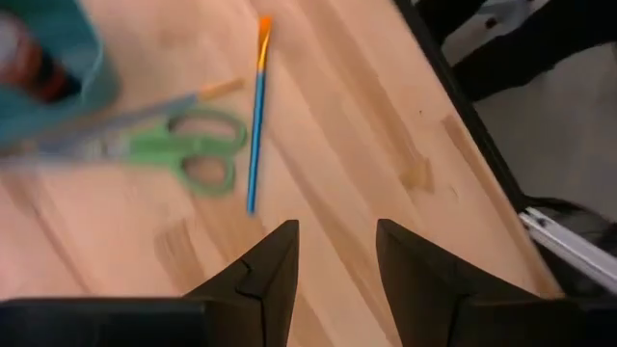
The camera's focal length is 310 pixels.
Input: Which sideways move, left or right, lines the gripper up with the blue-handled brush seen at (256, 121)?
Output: left
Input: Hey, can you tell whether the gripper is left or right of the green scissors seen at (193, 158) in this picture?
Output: right
